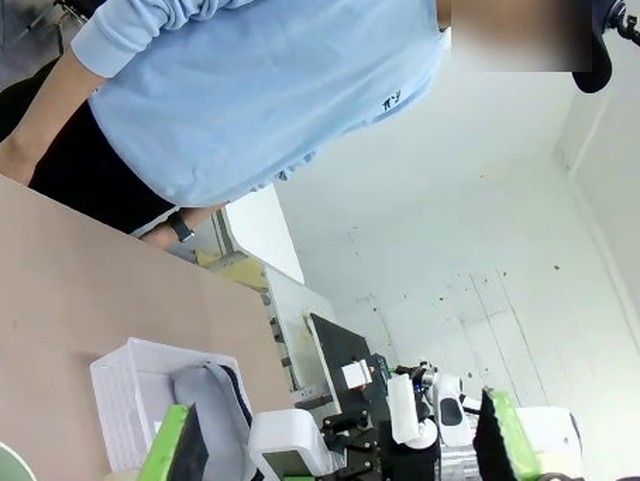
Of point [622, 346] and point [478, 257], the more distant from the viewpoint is point [478, 257].
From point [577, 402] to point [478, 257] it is 1.13 m.
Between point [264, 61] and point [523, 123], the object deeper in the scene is point [523, 123].
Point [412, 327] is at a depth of 3.18 m.
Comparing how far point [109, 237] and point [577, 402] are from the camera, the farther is point [577, 402].
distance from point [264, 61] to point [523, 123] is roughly 2.73 m
